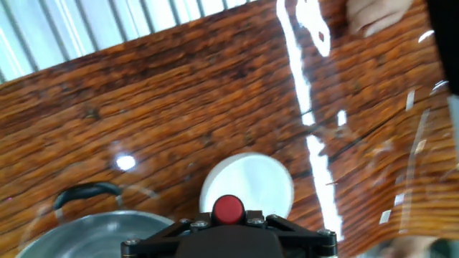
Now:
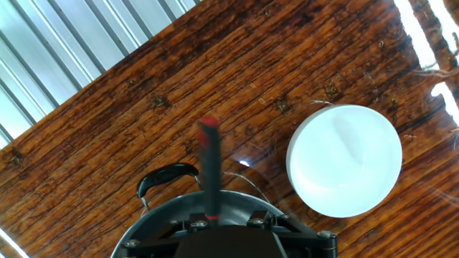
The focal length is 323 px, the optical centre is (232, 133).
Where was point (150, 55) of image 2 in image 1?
[92, 66]
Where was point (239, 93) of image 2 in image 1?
[171, 122]
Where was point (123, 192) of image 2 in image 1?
[27, 196]
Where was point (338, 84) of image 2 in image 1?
[254, 133]
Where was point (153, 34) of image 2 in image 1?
[100, 47]
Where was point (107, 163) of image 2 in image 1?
[16, 164]
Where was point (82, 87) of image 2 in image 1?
[8, 79]
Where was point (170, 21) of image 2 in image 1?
[121, 41]
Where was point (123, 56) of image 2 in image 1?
[63, 59]
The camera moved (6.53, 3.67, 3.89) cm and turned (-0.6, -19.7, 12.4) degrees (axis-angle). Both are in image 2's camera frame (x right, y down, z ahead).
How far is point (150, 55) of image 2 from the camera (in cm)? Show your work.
Same point in image 1: (92, 66)
Lens distortion: small
Corrected for the turn = (92, 66) rotated by (0.6, 19.7, -12.4) degrees = (200, 86)
Parallax in x = 200 - 150 = 50 px
Pixels from centre = 200 - 232 = -32 px
Depth = (focal length * move right - pixels from centre * move ahead) / parallax = (323 * 6.53 - (-32) * 3.89) / 50 = (2109.19 - (-124.48)) / 50 = 2233.67 / 50 = 44.7 cm
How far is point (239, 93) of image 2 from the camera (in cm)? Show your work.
Same point in image 1: (171, 122)
Lens distortion: small
Corrected for the turn = (171, 122) rotated by (0.6, 19.7, -12.4) degrees = (281, 120)
Parallax in x = 281 - 239 = 42 px
Pixels from centre = 281 - 232 = 49 px
Depth = (focal length * move right - pixels from centre * move ahead) / parallax = (323 * 6.53 - 49 * 3.89) / 42 = (2109.19 - 190.61) / 42 = 1918.58 / 42 = 45.7 cm
